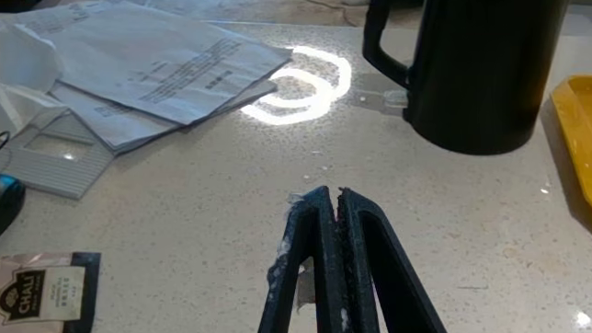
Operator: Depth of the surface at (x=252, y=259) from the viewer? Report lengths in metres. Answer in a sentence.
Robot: Measured from the camera, the surface at (x=252, y=259) is 0.505 m away.
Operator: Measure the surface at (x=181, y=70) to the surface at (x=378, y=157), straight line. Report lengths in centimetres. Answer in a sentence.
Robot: The surface at (x=181, y=70) and the surface at (x=378, y=157) are 28.0 cm apart.
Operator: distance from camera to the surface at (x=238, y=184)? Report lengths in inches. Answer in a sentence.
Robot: In camera coordinates, the surface at (x=238, y=184) has a depth of 23.0 in.
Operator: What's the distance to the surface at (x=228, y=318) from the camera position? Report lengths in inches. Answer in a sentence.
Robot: The camera is separated from the surface at (x=228, y=318) by 18.0 in.
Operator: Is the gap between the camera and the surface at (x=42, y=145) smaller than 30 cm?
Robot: No
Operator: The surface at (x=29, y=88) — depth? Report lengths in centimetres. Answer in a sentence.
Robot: Looking through the camera, the surface at (x=29, y=88) is about 67.8 cm away.
